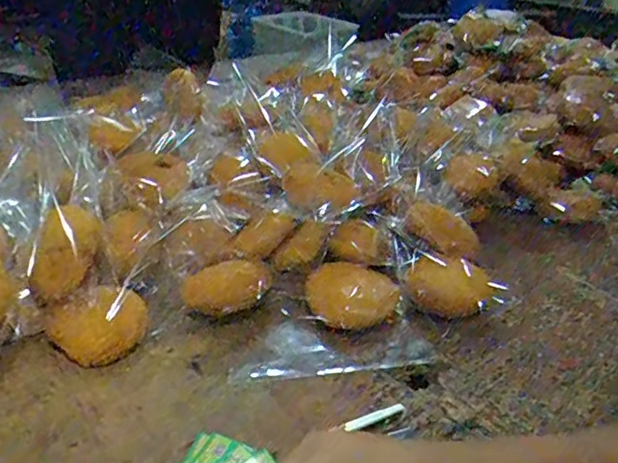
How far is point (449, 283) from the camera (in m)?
0.52
